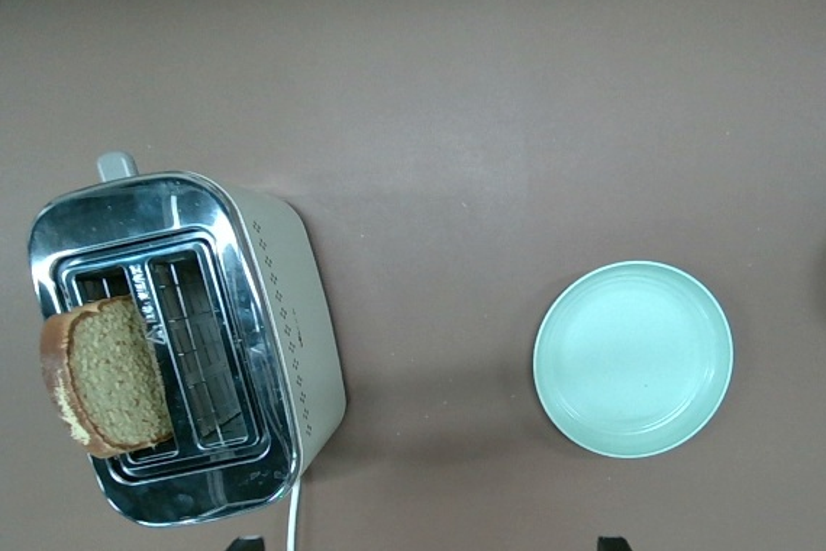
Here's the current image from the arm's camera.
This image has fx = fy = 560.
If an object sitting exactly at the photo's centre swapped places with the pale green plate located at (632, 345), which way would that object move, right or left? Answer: Right
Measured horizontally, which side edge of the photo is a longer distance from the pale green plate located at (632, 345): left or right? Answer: Left
